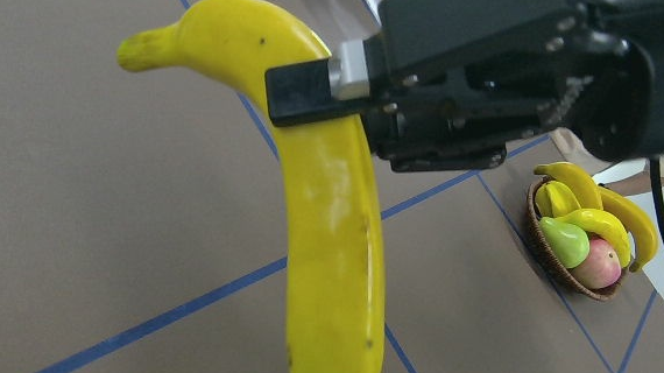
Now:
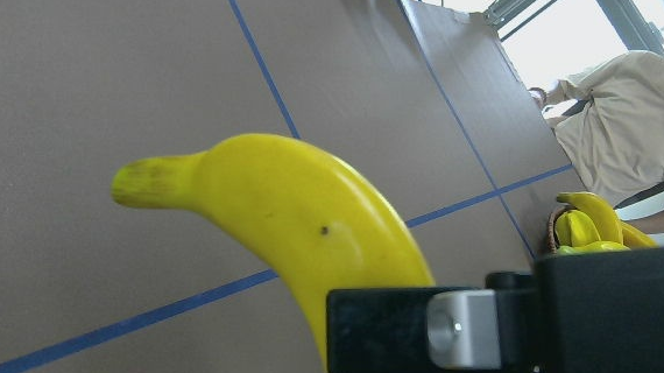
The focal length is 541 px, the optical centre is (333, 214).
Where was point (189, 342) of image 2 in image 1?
[177, 352]
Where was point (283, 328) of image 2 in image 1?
[271, 328]
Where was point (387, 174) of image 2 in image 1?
hidden
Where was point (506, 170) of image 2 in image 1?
hidden
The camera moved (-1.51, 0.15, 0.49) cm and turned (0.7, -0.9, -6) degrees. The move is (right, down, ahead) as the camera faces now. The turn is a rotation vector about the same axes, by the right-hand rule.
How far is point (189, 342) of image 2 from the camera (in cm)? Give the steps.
Same point in image 1: (177, 352)
Lens distortion: small
With the camera's turn undone = (177, 352) rotated by (-0.7, 0.9, 6) degrees = (172, 342)
Parallax in x = 172 − 189 = -17 px
Pixels from centre = 172 − 333 = -161 px
Depth = (focal length × move right − pixels from centre × move ahead) / parallax = (541 × (-1.51) − (-161) × 0.49) / (-17) = (-816.91 − (-78.89)) / (-17) = -738.02 / (-17) = 43.4 cm
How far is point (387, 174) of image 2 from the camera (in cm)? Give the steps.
Same point in image 1: hidden, so can't triangulate
Depth by eye ≈ 71.1 cm
